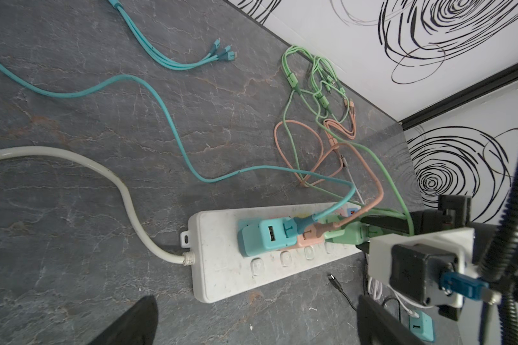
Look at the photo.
Input: Is the small power strip beyond where the jaws end up after a 5 inches advance along their pointing direction?
Output: no
Input: Where does the small power strip sit laterally compared with the fingertips?
Output: left: 1.1 inches
